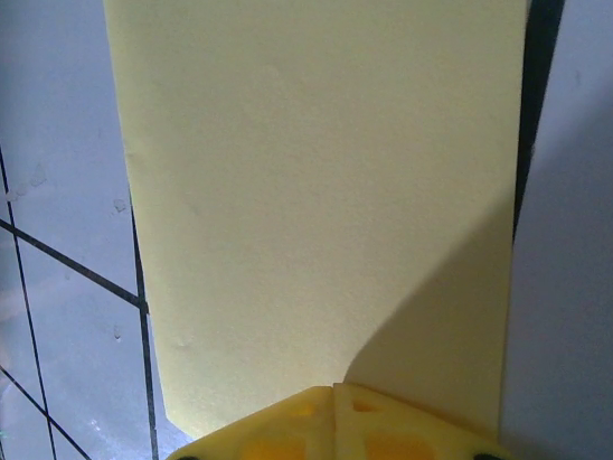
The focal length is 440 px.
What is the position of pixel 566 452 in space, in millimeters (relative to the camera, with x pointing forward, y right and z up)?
(64, 40, -34)

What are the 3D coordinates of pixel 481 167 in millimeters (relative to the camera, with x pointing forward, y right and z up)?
(64, 26, 9)

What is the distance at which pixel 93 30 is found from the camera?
12.2cm

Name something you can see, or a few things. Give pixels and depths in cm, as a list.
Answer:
- sheet [324,175]: 8.2 cm

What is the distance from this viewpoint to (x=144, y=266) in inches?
5.19

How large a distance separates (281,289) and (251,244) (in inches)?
0.48

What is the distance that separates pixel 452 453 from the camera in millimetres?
61

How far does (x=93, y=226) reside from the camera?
147 millimetres

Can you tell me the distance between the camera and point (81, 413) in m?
0.195

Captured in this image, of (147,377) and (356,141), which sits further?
(147,377)

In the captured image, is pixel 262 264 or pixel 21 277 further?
pixel 21 277

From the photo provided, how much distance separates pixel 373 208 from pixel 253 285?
0.125 feet

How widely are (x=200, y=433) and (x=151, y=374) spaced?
1.05 inches

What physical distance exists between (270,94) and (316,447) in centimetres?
6.3

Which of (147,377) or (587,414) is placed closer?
(587,414)

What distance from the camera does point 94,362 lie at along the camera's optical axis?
173 millimetres

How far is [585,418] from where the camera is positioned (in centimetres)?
6.1

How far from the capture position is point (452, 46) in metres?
0.063
